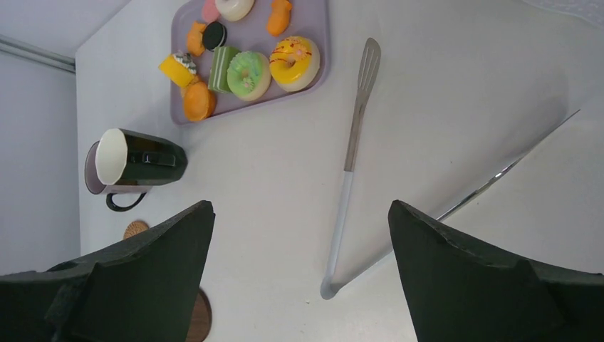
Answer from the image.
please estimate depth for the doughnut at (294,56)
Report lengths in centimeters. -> 37.5 centimeters from the camera.
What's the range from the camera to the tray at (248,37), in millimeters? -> It's roughly 459 millimeters from the lens.
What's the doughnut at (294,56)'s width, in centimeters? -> Something like 6.4 centimeters.
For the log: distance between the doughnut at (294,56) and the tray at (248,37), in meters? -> Best guess: 0.126 meters.
